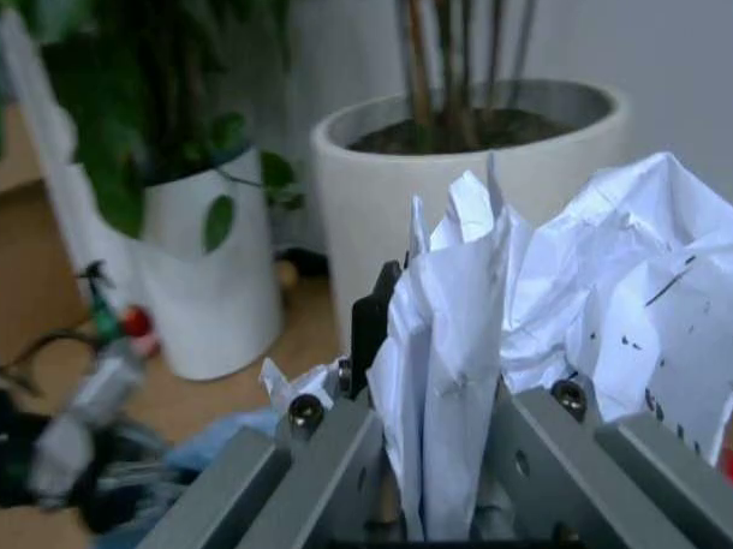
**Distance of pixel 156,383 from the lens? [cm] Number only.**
106.7

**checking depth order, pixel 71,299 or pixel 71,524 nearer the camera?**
pixel 71,524

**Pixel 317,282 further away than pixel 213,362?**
Yes

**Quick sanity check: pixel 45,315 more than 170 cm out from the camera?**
No

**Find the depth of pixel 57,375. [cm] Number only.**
116.3

